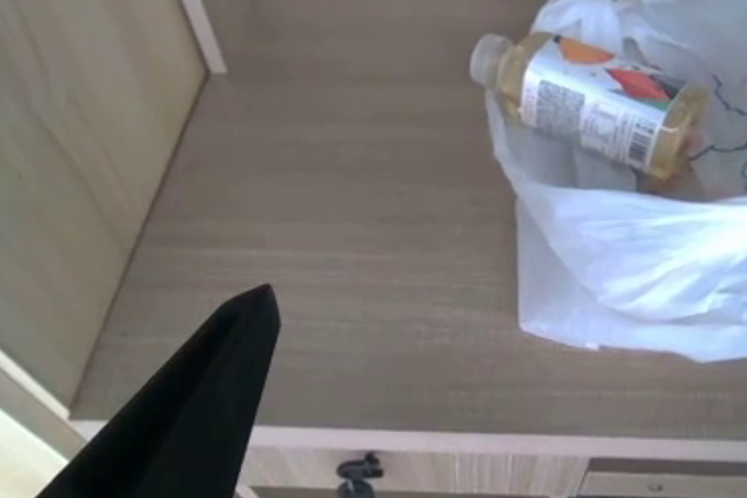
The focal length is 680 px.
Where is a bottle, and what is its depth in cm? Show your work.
Pixel: (587, 97)
Edge pixels: (568, 137), (604, 50)
Span in pixels = sqrt((604 - 568)**2 + (137 - 50)**2) = 94 px
True span ~ 6.5 cm
Depth = focal length * true span / span in pixels = 680 * 6.5 / 94 = 47.0 cm
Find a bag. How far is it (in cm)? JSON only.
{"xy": [655, 272], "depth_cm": 32.7}
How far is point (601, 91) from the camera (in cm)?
45.2
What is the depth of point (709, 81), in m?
0.51
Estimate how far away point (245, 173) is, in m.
0.49
